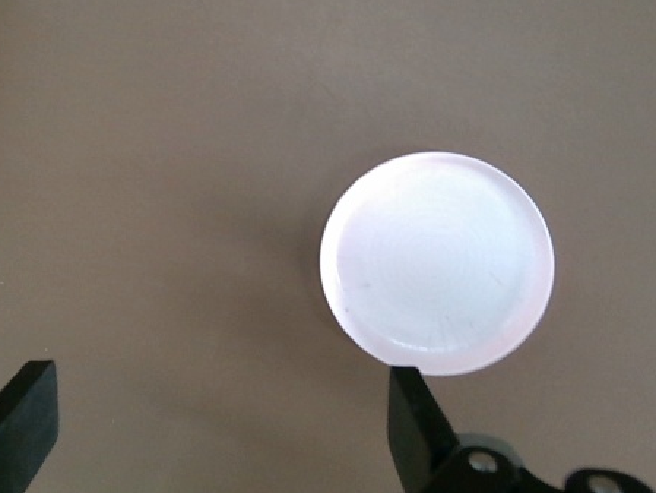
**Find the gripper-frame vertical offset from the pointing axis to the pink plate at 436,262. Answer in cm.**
Move the gripper 5.2 centimetres down.

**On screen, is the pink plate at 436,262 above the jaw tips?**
Yes.

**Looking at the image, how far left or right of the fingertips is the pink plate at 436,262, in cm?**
Should be 15.7 centimetres to the right.

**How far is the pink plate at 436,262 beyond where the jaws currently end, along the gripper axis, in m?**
Roughly 0.305 metres ahead of the tips.

